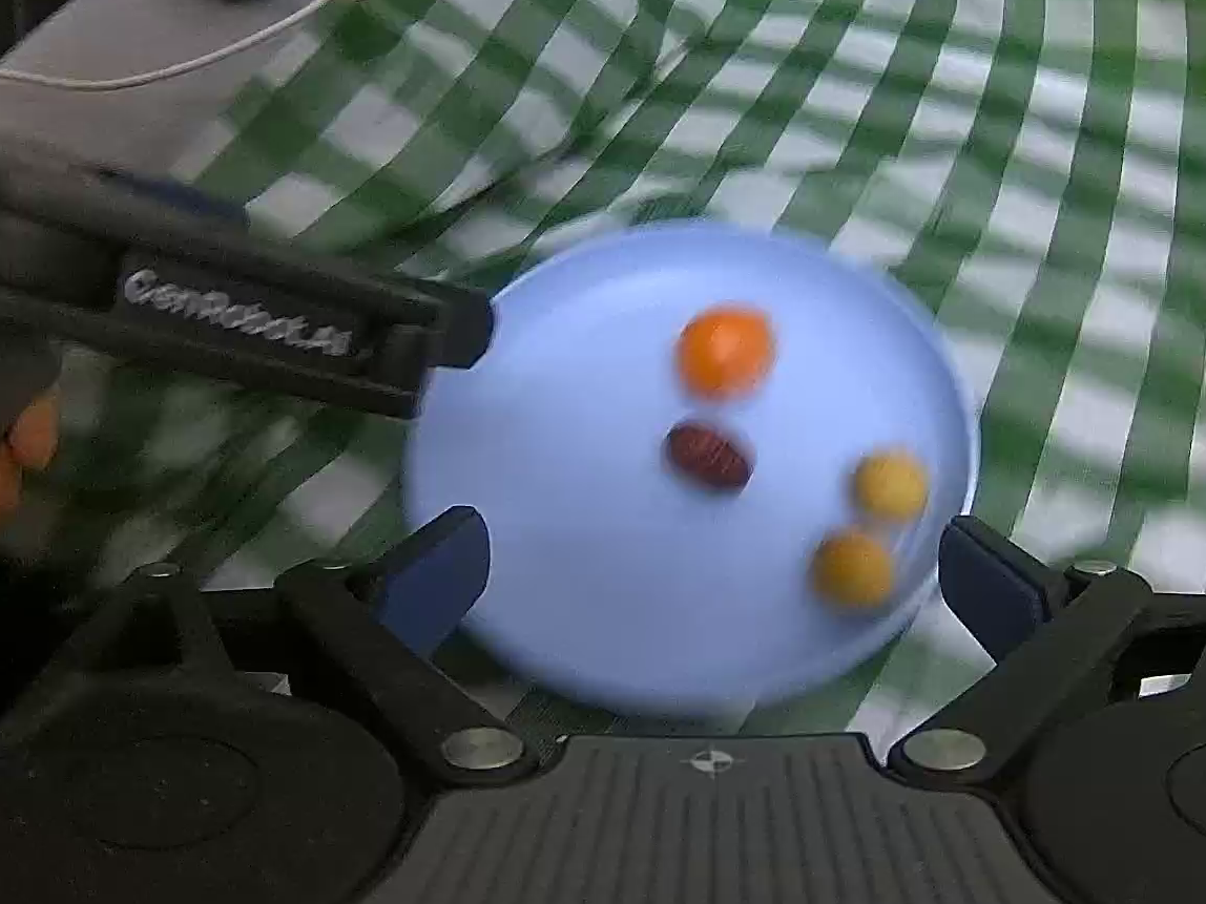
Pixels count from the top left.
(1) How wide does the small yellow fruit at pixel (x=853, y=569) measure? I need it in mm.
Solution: About 26 millimeters
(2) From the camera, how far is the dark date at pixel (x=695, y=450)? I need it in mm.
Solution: About 267 millimeters
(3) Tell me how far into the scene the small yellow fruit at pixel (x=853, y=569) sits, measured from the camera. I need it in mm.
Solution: About 234 millimeters
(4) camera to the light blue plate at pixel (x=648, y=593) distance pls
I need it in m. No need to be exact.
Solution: About 0.25 meters
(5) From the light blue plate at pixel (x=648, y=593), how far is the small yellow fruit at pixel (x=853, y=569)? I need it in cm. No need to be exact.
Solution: About 7 centimeters
